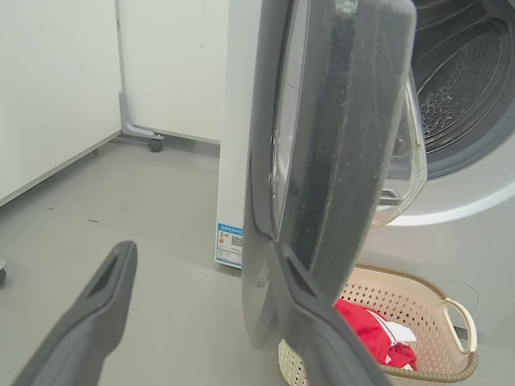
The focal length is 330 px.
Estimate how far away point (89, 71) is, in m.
1.071
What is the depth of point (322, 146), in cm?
12.2
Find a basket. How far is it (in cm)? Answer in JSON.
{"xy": [385, 290], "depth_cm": 58.6}
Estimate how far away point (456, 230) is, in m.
0.522
